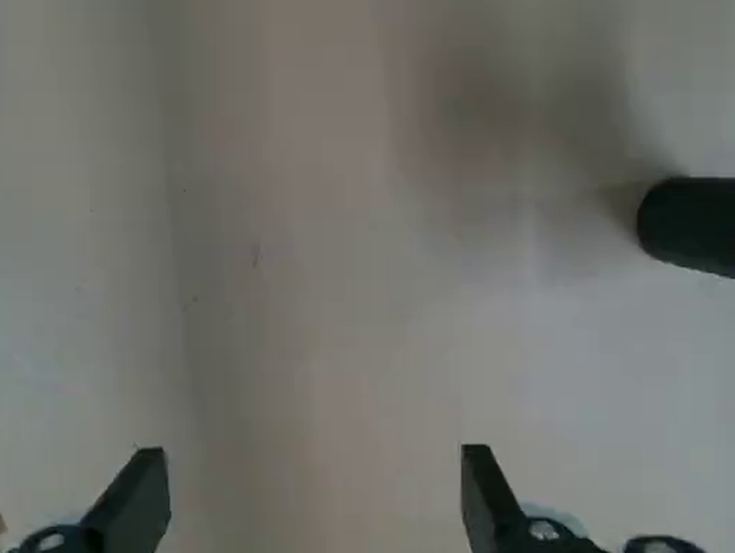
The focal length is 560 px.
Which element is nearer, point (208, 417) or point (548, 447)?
point (208, 417)

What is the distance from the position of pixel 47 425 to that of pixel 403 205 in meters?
0.448

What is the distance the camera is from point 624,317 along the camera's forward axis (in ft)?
2.098

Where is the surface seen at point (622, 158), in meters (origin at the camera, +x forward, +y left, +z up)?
(0.609, -0.276, 0.127)

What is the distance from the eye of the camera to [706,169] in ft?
2.036

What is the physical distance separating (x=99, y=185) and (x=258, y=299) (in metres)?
0.199

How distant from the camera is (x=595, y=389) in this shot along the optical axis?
65.0 centimetres

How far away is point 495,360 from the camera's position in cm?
63.2

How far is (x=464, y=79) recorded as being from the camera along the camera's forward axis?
57.7 cm

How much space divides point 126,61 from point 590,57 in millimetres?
476

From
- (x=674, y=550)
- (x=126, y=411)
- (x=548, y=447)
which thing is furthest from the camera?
(x=548, y=447)

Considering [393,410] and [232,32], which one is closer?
[232,32]

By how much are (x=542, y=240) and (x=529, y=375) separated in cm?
15.2

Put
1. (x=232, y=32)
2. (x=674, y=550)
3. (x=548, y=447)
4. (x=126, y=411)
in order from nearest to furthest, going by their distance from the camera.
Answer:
(x=674, y=550), (x=232, y=32), (x=126, y=411), (x=548, y=447)

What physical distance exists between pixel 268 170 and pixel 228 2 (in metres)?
0.170

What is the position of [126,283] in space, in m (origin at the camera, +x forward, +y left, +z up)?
(0.576, 0.251, -0.007)

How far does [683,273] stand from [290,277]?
43.9 cm

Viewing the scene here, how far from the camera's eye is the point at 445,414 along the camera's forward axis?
2.088 ft

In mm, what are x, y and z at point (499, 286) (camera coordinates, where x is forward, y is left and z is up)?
(618, -144, -11)

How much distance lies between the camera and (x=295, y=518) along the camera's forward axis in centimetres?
63.9

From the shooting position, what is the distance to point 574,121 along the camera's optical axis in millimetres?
597

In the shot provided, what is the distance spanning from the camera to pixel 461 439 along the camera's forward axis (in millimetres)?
643

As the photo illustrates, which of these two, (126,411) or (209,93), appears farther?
(126,411)
